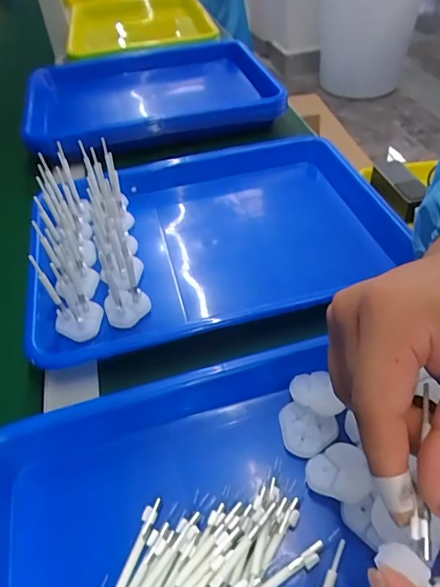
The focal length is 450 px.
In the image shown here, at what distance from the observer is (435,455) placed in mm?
177

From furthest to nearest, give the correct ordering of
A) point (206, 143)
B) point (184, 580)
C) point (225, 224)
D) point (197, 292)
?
point (206, 143)
point (225, 224)
point (197, 292)
point (184, 580)

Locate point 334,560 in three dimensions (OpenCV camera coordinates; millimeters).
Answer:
(62, 143, 241)

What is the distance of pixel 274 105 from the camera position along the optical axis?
569 mm

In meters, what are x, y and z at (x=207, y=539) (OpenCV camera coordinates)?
(-0.007, 0.136, 0.248)

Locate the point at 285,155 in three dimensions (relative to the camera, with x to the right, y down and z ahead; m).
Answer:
(0.077, -0.162, 0.526)

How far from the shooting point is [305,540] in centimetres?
24.8

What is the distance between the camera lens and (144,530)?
256mm

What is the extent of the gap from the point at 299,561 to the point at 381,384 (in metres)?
0.12

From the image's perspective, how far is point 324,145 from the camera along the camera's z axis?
53.3 centimetres

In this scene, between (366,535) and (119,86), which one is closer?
(366,535)

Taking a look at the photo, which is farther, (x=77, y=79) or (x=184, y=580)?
(x=77, y=79)

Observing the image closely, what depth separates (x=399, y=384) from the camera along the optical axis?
179 millimetres

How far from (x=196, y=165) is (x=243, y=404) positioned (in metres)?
0.30

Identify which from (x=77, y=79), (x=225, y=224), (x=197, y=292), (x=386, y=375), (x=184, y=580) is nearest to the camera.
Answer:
(x=386, y=375)

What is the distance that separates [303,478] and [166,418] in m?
0.10

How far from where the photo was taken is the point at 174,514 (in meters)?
0.26

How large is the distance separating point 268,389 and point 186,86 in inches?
22.66

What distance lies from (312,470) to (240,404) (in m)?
0.07

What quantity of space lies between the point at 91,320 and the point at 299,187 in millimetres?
292

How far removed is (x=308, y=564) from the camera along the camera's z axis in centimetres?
24.0

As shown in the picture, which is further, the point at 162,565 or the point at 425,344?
the point at 162,565

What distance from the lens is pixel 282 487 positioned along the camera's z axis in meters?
0.27
